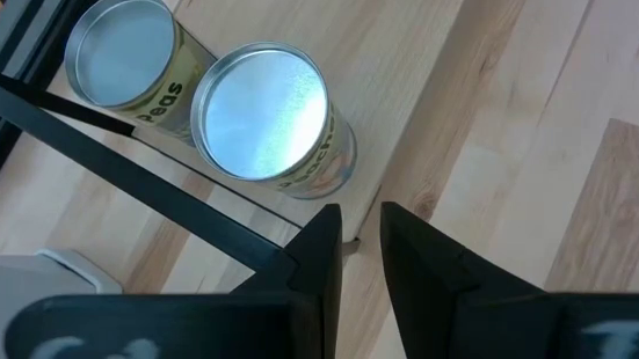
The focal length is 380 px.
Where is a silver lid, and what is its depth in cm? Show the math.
Location: (260, 103)
Endpoints: (259, 43), (259, 180)
Size in the image = 180 - 43 = 137 px
Actual size ~ 6.8 cm
Distance from the camera = focal length * actual size / size in the image = 380 * 6.8 / 137 = 18.9 cm
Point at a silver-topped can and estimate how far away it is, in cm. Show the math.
Location: (137, 63)
Endpoints: (120, 114), (166, 5)
Size in the image = sqrt((166 - 120)**2 + (114 - 5)**2) = 118 px
Actual size ~ 6.3 cm
Distance from the camera = focal length * actual size / size in the image = 380 * 6.3 / 118 = 20.3 cm
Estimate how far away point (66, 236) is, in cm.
34.8
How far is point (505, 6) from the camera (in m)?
0.31
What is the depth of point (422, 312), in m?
0.07
